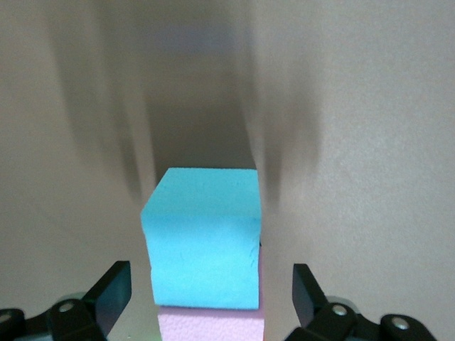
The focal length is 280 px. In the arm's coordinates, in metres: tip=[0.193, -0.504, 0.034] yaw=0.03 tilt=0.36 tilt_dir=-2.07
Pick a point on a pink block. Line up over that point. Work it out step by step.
Pink block: pixel (210, 327)
Where the gripper would land: (212, 277)
Gap right in the picture ~ 0.004 m
Gap up in the picture ~ -0.016 m
Picture right, in the arm's axes = (cos(yaw), sin(yaw)) = (cos(0.03), sin(0.03)) = (1.000, 0.030)
Picture up, in the arm's axes = (-sin(yaw), cos(yaw)) = (-0.030, 1.000)
Move = gap right * picture right + gap up * picture up = 0.004 * (1.000, 0.030) + (-0.016) * (-0.030, 1.000) = (0.004, -0.016) m
Target = tip + move = (0.193, -0.504) + (0.004, -0.016) = (0.197, -0.520) m
Distance to move = sqrt(0.004**2 + (-0.016)**2) = 0.016 m
Lined up already (within 0.02 m)? 0.016 < 0.02, so yes
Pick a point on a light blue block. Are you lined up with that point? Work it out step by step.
Light blue block: pixel (204, 238)
Where the gripper would land: (212, 277)
Gap right in the picture ~ 0.002 m
Gap up in the picture ~ 0.041 m
Picture right, in the arm's axes = (cos(yaw), sin(yaw)) = (cos(0.03), sin(0.03)) = (1.000, 0.030)
Picture up, in the arm's axes = (-sin(yaw), cos(yaw)) = (-0.030, 1.000)
Move = gap right * picture right + gap up * picture up = 0.002 * (1.000, 0.030) + 0.041 * (-0.030, 1.000) = (0.001, 0.041) m
Target = tip + move = (0.193, -0.504) + (0.001, 0.041) = (0.194, -0.463) m
Distance to move = sqrt(0.001**2 + 0.041**2) = 0.041 m
Lined up (within 0.02 m)? 0.041 >= 0.02, so no
